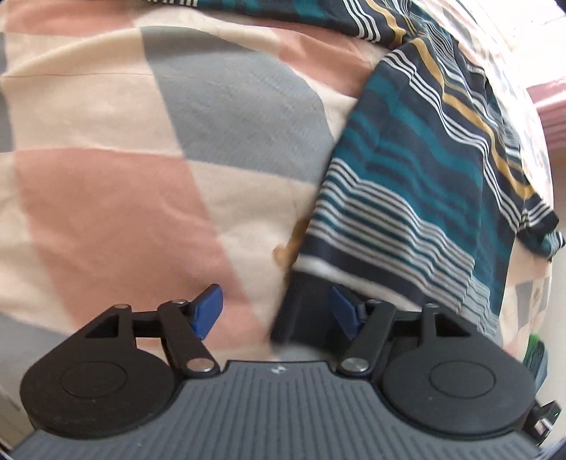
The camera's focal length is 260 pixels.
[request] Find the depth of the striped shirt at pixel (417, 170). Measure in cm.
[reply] 19 cm
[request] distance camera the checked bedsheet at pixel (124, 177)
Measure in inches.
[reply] 4 in
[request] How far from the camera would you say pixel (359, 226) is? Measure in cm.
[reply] 16 cm
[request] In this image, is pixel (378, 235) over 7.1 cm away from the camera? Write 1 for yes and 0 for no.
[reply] 1
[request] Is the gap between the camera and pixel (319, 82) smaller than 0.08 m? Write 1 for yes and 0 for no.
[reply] 0
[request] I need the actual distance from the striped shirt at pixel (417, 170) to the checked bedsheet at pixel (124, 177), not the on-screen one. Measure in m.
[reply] 0.20 m
